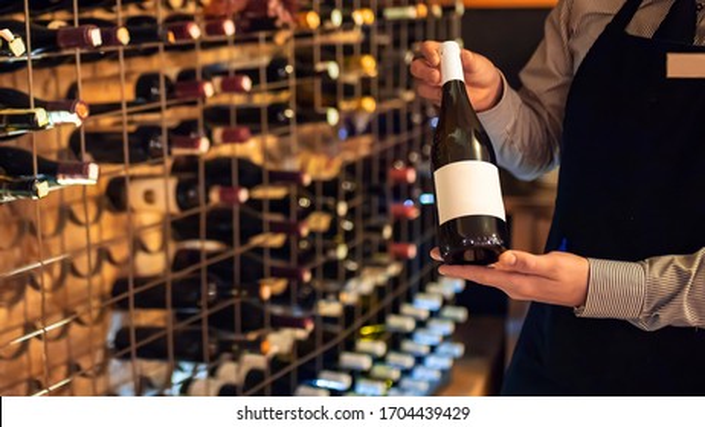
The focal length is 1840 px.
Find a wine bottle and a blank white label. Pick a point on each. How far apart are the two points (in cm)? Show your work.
Wine bottle: at (472, 163), depth ~ 236.4 cm
Blank white label: at (469, 191), depth ~ 233.6 cm
Gap across the image ~ 3.6 cm
Depth gap = 236.4 - 233.6 = 2.8 cm
Straight-line distance = sqrt(gap across the image**2 + depth gap**2) = sqrt(3.6**2 + 2.8**2) = 4.6 cm
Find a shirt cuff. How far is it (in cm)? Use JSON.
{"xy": [614, 290], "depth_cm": 251.4}
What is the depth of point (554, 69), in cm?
285.3
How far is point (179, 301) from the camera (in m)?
3.074
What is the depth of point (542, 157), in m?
2.917
